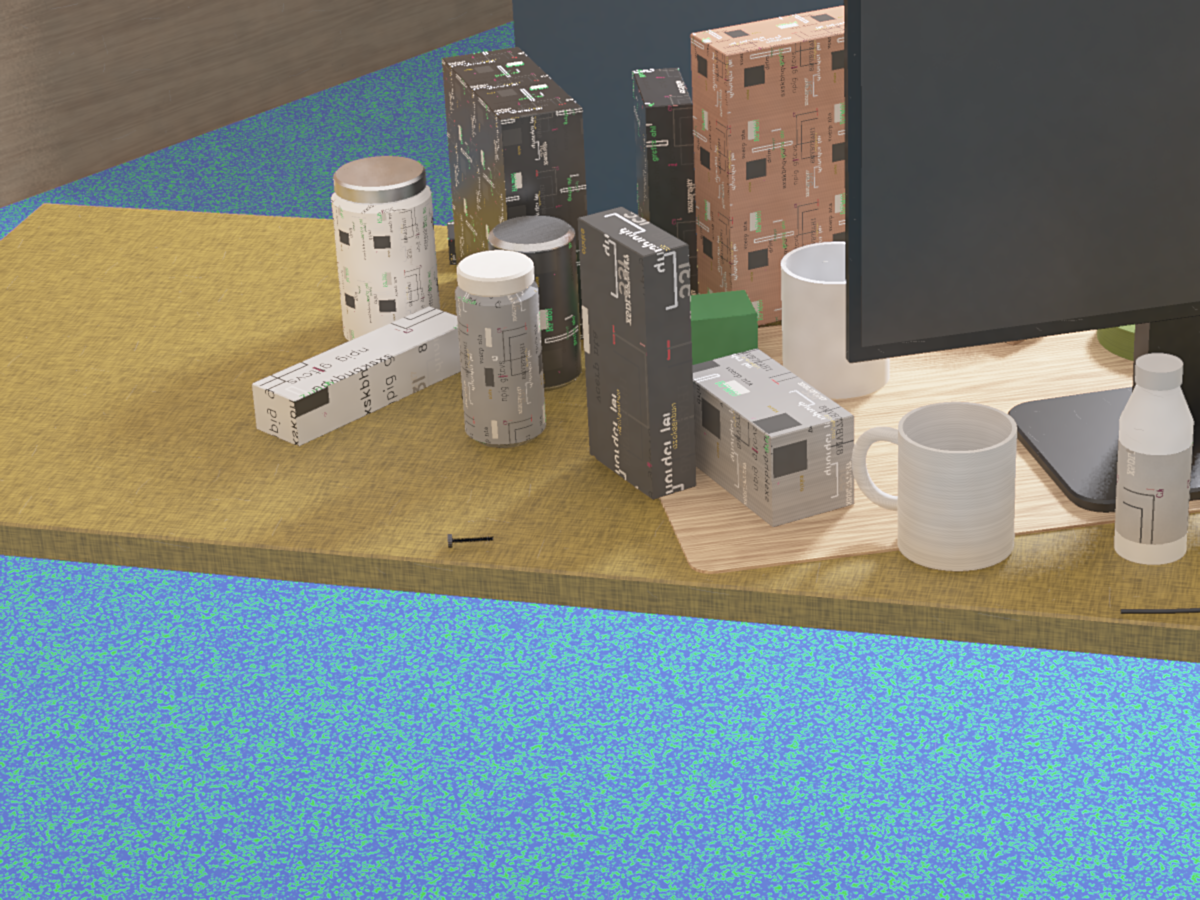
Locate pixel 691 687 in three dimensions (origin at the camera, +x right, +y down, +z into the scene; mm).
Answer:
(96, 249, 2917)

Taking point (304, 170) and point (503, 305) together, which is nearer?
point (503, 305)

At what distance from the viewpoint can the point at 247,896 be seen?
2.615 m

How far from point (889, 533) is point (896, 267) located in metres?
0.181

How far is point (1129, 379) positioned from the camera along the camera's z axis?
82.85 inches

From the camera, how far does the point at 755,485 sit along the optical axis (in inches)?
75.73

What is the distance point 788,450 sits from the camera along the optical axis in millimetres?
1896

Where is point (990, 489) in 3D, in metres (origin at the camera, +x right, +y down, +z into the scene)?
(0.256, 0.026, 1.828)

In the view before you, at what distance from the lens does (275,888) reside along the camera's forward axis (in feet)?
8.610

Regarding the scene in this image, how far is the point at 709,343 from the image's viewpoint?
2152 mm

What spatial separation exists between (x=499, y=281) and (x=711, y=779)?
908 millimetres

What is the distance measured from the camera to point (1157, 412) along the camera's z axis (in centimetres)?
180.8

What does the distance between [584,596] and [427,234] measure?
0.426 meters

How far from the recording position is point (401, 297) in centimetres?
219.0

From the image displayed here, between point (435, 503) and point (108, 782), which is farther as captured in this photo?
point (108, 782)

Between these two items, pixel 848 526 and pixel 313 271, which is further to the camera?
pixel 313 271

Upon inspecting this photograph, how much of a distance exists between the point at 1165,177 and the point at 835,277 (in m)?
0.317
